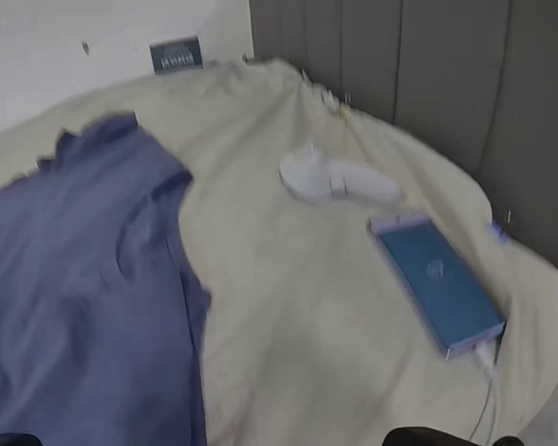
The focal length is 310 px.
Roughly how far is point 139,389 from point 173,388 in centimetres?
2.3

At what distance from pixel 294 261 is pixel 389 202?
0.133 meters

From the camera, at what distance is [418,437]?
6.5 cm

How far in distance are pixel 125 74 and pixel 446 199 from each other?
3.643 ft

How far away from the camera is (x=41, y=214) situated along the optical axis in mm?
328

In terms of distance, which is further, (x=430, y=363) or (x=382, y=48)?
(x=382, y=48)

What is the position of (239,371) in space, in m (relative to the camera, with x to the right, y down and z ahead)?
(-0.024, 0.099, 0.192)

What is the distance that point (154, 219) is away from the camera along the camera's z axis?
30.5 centimetres

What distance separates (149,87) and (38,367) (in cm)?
79.8

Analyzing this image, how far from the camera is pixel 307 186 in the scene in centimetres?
34.0

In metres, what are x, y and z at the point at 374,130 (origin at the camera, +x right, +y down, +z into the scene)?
(0.131, -0.128, 0.412)

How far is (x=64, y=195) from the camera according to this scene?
35.6 centimetres

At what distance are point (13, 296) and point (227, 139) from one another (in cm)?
33.3

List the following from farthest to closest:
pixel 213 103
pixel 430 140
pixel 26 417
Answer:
pixel 213 103 → pixel 430 140 → pixel 26 417

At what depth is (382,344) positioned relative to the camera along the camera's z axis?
0.209 m

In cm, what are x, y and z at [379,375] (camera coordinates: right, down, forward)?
(7.3, 10.0, 19.2)

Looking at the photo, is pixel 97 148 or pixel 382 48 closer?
pixel 382 48

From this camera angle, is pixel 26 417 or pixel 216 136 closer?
pixel 26 417

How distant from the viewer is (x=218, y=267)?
264 mm

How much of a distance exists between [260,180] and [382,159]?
0.156 meters

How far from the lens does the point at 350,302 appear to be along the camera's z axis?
23.7 centimetres

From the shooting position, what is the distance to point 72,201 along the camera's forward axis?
34.2 cm

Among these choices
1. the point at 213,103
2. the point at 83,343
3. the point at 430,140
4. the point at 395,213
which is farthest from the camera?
the point at 213,103
